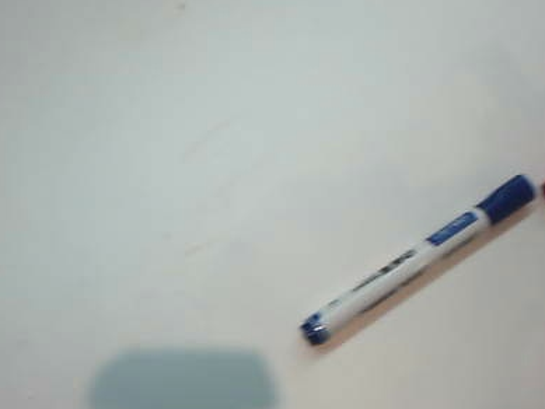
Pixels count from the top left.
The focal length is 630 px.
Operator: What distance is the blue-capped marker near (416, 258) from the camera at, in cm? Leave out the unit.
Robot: 32.9
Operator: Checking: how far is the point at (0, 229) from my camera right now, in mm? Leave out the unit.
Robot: 361
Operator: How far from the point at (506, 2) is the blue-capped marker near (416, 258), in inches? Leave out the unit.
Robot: 7.1
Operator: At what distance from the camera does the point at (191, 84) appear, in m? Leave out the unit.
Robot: 0.386
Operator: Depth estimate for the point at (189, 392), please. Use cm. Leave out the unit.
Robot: 32.6
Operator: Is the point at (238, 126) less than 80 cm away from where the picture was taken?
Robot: yes
